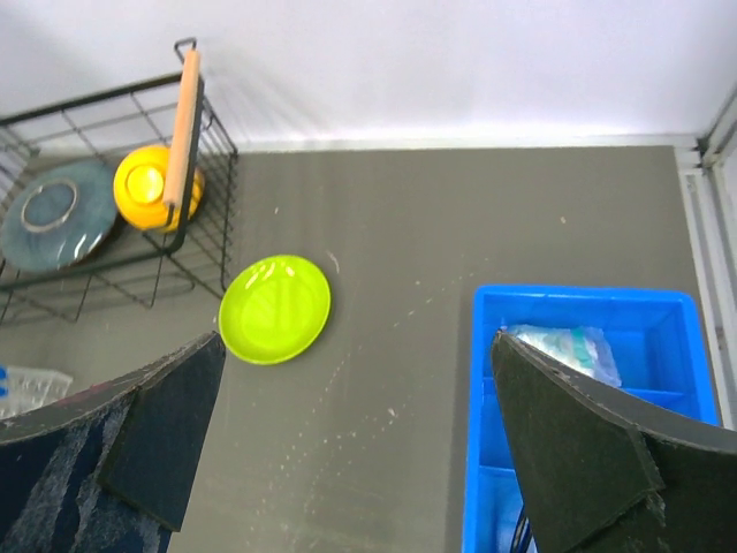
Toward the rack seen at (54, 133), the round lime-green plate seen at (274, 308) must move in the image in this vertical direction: up.
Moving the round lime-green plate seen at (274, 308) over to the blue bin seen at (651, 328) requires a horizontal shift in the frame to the right.
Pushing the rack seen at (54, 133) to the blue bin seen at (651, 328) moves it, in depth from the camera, closer
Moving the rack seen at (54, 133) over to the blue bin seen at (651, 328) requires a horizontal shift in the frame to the right.
